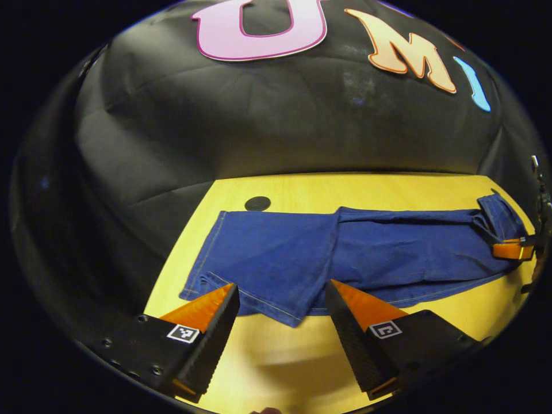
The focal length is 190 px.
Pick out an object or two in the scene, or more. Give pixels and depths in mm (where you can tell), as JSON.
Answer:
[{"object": "black cloth wall", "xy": [279, 126], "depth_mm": 350}, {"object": "yellow wooden table", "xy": [279, 356]}]

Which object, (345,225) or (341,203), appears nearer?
(345,225)

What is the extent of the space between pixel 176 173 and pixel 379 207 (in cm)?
47.9

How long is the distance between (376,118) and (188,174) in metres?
0.47

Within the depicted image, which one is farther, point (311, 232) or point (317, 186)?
point (317, 186)

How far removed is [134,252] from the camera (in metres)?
0.47

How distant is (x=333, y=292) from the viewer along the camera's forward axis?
130 millimetres

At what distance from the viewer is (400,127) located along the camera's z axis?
318mm

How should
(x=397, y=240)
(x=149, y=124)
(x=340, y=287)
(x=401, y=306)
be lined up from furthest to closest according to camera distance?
(x=149, y=124) → (x=397, y=240) → (x=401, y=306) → (x=340, y=287)

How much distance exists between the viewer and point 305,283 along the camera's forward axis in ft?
0.68

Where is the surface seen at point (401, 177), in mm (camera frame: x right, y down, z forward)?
(333, -90, 401)

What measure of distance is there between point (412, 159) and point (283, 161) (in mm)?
350

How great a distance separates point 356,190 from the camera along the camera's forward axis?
14.58 inches

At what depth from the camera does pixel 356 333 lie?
69mm

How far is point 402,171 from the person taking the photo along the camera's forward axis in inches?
16.50

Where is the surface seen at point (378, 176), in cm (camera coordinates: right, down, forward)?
(26.0, -9.1, 41.3)

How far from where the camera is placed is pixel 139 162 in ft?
1.20

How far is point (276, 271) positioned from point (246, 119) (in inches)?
12.81
